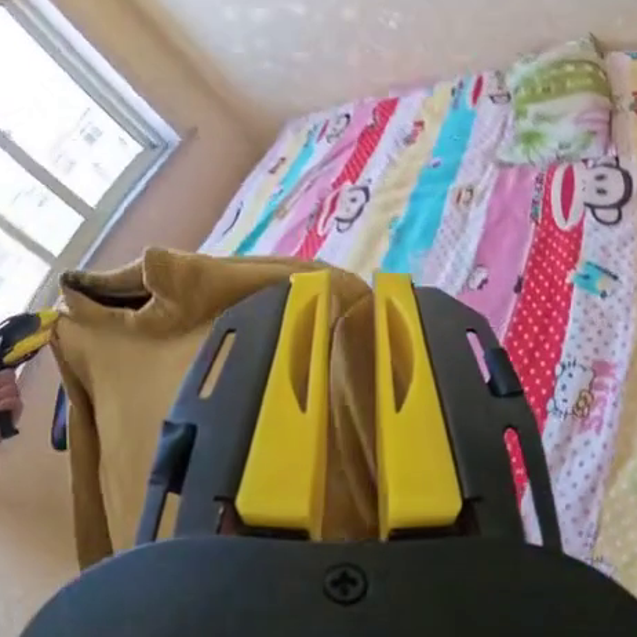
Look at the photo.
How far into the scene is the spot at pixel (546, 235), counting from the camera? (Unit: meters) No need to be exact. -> ~0.71 m.
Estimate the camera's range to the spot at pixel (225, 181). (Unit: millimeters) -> ~2183 mm.
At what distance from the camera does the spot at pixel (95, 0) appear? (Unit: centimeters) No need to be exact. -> ~141 cm.
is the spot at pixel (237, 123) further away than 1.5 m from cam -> Yes.
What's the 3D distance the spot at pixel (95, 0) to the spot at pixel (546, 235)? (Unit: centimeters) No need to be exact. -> ~237 cm.
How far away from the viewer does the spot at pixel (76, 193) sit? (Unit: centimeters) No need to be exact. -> ~182 cm.
